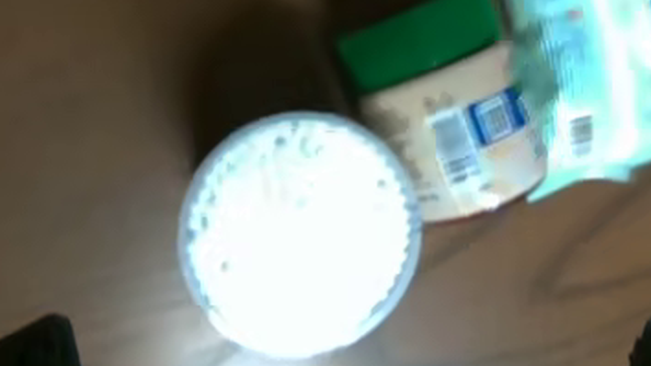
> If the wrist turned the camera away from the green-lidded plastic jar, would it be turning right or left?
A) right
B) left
B)
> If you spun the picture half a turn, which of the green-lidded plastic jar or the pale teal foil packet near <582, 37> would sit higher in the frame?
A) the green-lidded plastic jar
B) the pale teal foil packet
A)
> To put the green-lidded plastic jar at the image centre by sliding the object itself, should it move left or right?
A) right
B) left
B)
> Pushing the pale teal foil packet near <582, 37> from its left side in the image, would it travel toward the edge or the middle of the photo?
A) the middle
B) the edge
B)
